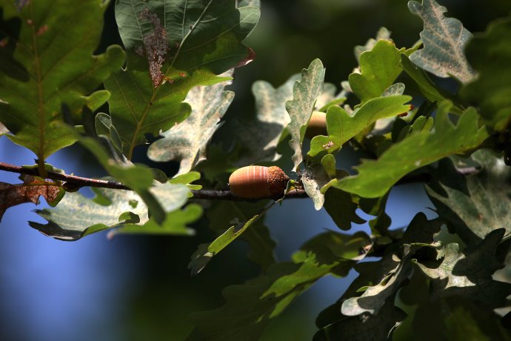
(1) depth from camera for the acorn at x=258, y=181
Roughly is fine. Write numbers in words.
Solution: forty-five centimetres
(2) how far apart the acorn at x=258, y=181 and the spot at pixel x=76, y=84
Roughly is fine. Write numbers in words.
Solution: nine centimetres
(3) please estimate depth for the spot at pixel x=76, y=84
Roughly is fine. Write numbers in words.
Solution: forty-one centimetres
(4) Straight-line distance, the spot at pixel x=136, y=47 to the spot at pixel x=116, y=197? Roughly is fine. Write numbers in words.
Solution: eight centimetres
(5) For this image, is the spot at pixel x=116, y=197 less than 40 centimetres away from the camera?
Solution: no
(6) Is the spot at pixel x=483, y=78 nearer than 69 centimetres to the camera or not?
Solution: yes
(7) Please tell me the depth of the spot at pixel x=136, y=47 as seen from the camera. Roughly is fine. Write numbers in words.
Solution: forty-five centimetres
